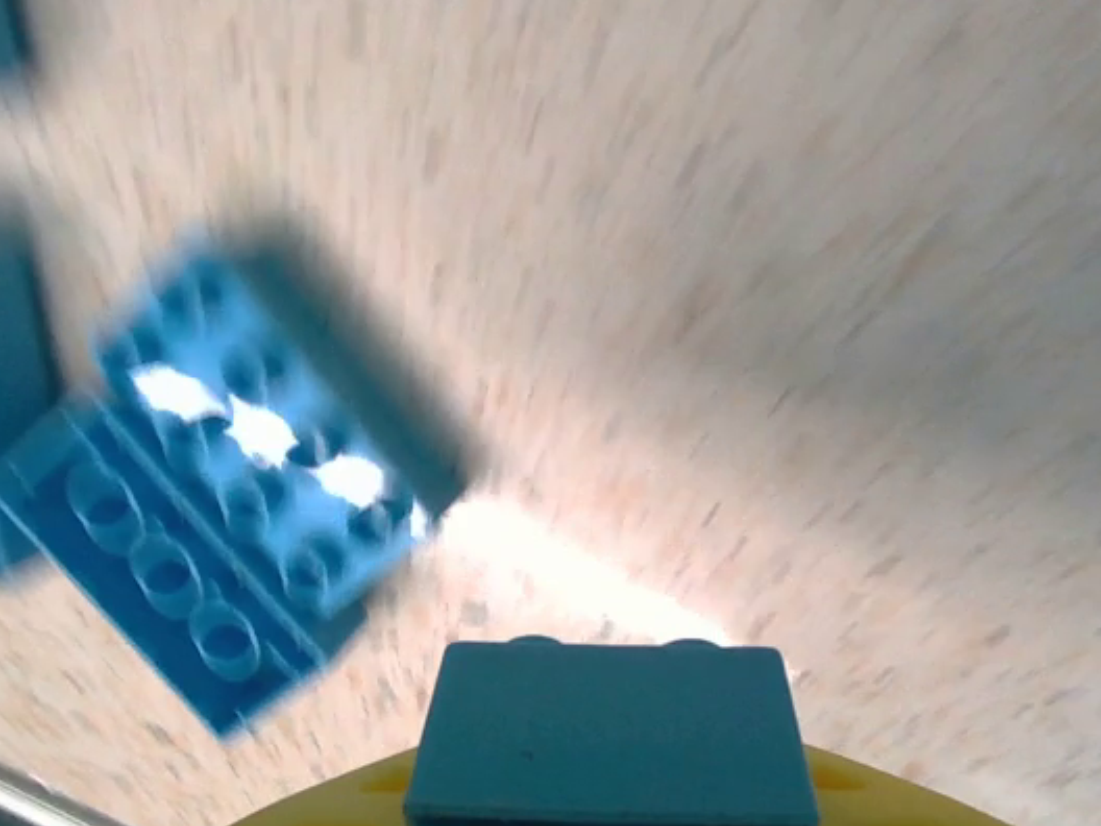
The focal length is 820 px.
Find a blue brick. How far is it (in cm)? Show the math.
Location: (69, 482)
Edge pixels: (42, 423), (299, 679)
Size in pixels = sqrt((299 - 42)^2 + (679 - 423)^2) = 363 px
True size: about 6.6 cm
Depth = focal length * true size / size in pixels = 820 * 6.6 / 363 = 14.9 cm
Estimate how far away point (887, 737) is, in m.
0.165
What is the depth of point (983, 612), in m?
0.154
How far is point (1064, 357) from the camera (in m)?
0.140
